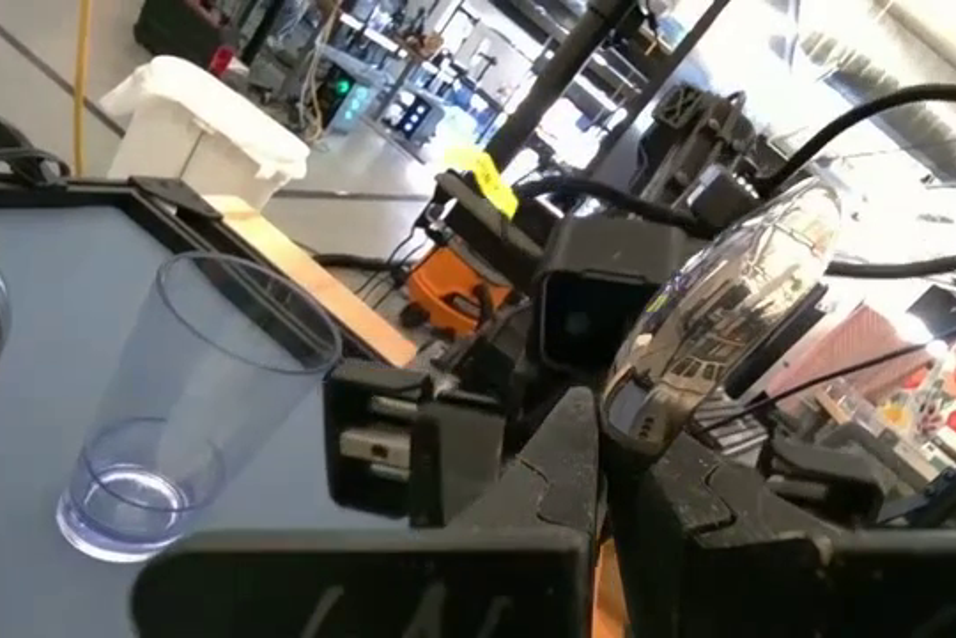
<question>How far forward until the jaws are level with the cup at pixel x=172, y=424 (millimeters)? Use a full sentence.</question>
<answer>The along-axis distance from the fingertips to the cup at pixel x=172, y=424 works out to 125 mm.</answer>
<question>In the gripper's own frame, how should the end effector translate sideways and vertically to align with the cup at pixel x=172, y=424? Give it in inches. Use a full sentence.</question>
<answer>To line the gripper up with the cup at pixel x=172, y=424 in its own frame, it should move 7.0 in to the left and 2.8 in down.</answer>
